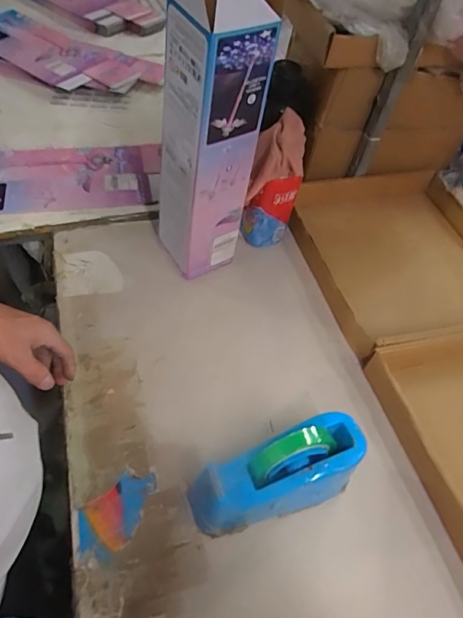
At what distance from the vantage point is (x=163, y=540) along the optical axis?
544mm

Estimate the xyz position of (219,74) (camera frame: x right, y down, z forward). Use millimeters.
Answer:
(-13, -263, 490)

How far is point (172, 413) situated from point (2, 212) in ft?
1.676

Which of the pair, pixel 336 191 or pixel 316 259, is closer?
pixel 316 259

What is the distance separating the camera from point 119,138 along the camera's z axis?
40.49 inches

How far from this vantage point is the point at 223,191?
2.157ft

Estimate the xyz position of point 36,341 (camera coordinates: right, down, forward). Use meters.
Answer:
(-0.219, 0.036, 0.497)

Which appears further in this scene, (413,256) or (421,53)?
(413,256)

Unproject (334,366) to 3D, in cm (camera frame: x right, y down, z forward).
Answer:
(15.9, 8.7, 71.8)

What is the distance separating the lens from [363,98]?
81.6 centimetres

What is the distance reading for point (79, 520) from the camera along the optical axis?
54.0 cm

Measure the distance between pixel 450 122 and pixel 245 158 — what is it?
0.519m

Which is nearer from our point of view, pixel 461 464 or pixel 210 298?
pixel 461 464

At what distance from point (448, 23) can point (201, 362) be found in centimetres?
65.7

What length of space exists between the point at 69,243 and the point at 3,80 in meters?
0.676

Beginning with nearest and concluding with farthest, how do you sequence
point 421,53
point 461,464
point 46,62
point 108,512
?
point 108,512 < point 461,464 < point 421,53 < point 46,62

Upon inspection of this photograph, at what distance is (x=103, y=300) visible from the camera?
73.0 centimetres

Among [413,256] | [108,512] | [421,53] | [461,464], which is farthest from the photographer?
[413,256]

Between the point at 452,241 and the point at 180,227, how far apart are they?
1.892 ft

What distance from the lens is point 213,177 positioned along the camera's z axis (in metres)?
0.617

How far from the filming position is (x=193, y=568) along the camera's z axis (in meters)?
0.532

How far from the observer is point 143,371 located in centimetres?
67.0

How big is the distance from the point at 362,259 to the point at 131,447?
23.29 inches
